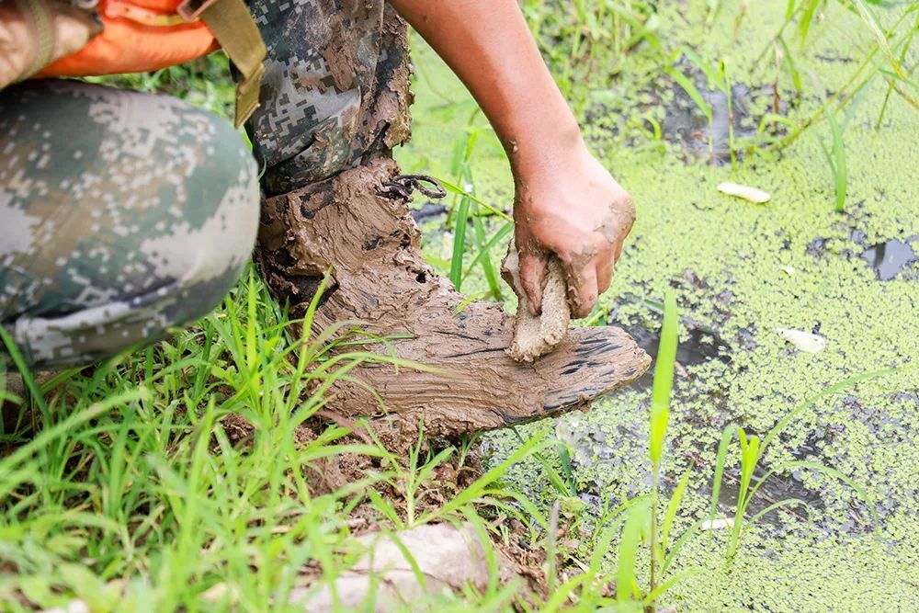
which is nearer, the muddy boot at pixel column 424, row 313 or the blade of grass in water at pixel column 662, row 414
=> The blade of grass in water
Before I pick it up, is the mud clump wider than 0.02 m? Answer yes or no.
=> Yes
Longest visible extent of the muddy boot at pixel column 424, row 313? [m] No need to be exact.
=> Approx. 0.29 m
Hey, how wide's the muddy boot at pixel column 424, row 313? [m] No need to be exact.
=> Approx. 0.13 m
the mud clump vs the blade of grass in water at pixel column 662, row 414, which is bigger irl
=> The blade of grass in water
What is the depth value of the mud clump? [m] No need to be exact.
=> Approx. 1.12 m
